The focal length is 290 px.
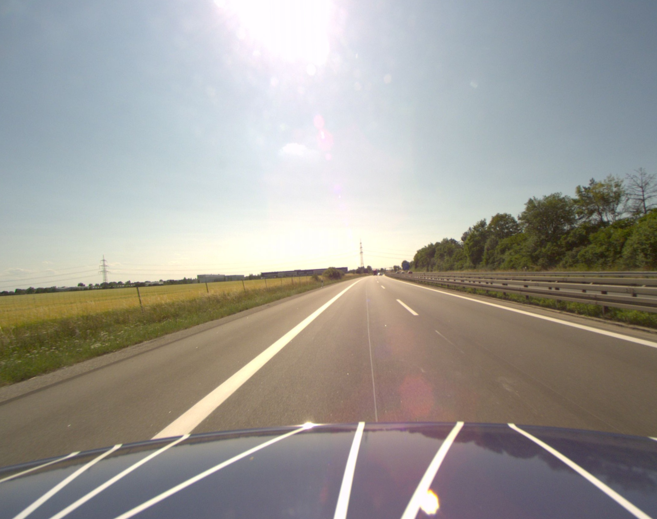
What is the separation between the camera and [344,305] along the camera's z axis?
49.0 feet

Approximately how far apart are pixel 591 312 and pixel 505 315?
260 cm

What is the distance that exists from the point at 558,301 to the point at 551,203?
41.1 meters

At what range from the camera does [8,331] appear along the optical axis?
13471 millimetres

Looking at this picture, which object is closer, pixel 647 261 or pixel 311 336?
pixel 311 336

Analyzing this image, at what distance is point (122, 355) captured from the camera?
24.4ft

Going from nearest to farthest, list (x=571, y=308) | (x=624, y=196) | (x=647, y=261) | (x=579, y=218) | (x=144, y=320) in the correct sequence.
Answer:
(x=571, y=308) < (x=144, y=320) < (x=647, y=261) < (x=624, y=196) < (x=579, y=218)

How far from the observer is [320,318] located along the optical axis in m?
10.8

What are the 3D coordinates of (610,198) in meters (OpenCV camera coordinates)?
(35.62, -7.74, 33.24)

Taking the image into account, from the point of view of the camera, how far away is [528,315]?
31.4ft

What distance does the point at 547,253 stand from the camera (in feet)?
121

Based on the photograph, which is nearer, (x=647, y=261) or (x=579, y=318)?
(x=579, y=318)

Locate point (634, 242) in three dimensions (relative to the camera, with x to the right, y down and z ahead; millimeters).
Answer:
(27697, -1562, 23344)

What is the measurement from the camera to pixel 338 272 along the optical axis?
76759mm

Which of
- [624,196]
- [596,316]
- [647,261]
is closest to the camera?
[596,316]

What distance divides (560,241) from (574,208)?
28.7 ft

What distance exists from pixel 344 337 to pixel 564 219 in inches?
1875

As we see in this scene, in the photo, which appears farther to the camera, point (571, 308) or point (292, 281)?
point (292, 281)

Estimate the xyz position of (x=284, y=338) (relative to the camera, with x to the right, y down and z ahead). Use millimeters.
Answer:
(-1101, 2095, 7793)

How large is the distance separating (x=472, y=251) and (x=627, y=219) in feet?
128

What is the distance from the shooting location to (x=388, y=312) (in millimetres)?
11660

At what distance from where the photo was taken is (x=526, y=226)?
163ft

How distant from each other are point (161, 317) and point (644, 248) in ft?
117
